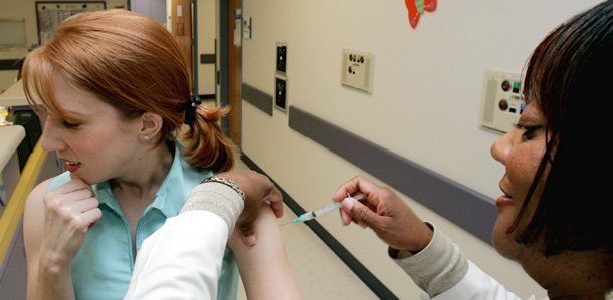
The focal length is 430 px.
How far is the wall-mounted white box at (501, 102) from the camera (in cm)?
171.7
